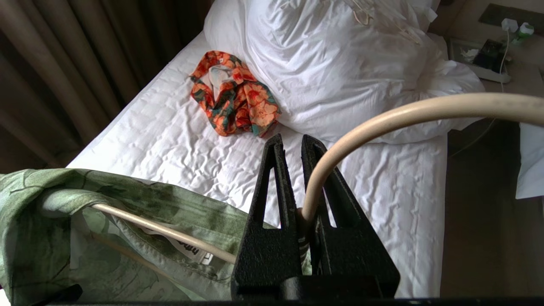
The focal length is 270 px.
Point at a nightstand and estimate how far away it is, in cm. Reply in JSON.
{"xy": [524, 71], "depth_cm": 146.1}
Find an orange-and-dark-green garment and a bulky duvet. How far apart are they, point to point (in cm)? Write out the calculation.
Orange-and-dark-green garment: at (233, 101), depth: about 95.0 cm
Bulky duvet: at (339, 64), depth: about 86.0 cm
Offset in the image plane: about 36.1 cm
Depth offset = 95.0 - 86.0 = 9.0 cm
Distance = sqrt(offset in the image plane^2 + depth offset^2) = sqrt(36.1^2 + 9.0^2) = 37.2 cm
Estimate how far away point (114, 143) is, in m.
0.937
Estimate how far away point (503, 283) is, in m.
1.354
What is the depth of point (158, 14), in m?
1.782
